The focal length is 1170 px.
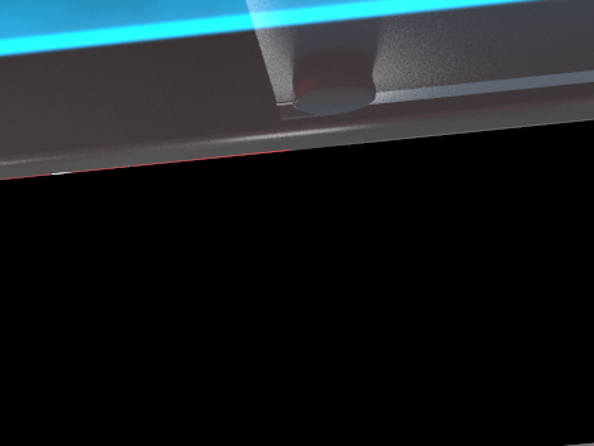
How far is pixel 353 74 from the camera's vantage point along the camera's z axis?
0.71 m

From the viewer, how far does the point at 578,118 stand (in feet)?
2.76

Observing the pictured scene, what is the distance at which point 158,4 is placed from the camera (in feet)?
1.94

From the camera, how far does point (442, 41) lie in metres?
0.67

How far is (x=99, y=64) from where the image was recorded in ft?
2.18

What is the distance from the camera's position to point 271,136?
0.82 m

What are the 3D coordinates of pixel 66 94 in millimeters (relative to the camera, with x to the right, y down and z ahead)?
(-136, -75, 707)

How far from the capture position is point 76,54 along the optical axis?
25.5 inches

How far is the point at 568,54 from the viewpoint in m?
0.71

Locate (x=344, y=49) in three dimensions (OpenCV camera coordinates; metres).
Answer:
(0.03, -0.10, 0.67)

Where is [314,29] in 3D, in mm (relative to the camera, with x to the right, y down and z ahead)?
(10, -103, 640)

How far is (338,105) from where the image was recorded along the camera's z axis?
77 centimetres
